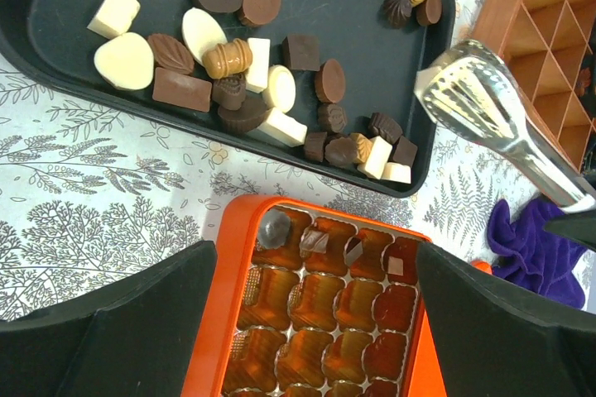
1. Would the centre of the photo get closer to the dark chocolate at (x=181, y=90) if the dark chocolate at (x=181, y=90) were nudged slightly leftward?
no
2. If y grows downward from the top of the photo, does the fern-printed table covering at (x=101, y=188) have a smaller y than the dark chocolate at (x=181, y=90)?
no
